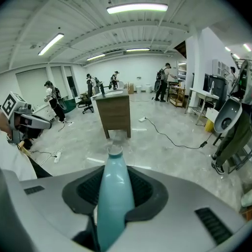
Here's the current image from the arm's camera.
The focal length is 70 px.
Report the depth value at the surface at (54,92). (in centimeters)
Answer: The image puts the surface at (54,92) at a depth of 172 centimetres.
The surface at (117,100) further away than the surface at (68,98)? (yes/no)
Answer: no
How far off is the surface at (94,157) from whoever took this picture, in centimeters?
Answer: Looking through the camera, the surface at (94,157) is about 102 centimetres away.
How far is the surface at (93,114) from the surface at (156,104), in centimeters?
Answer: The distance separating the surface at (93,114) and the surface at (156,104) is roughly 235 centimetres.
depth from camera for the surface at (156,104)
(in centimeters)
Answer: The distance between the lens and the surface at (156,104) is 274 centimetres.
In the actual world, the surface at (94,157) is how far from the surface at (54,92), in centimeters?
Answer: The estimated distance from the surface at (54,92) to the surface at (94,157) is 259 centimetres.
